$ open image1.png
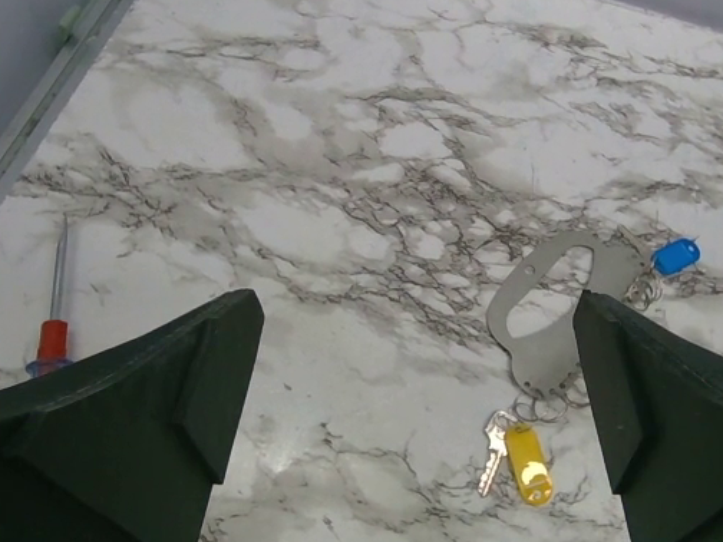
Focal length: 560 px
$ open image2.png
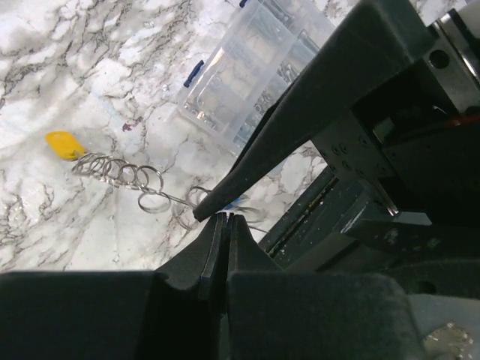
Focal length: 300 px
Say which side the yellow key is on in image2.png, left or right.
Left
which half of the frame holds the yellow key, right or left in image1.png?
Right
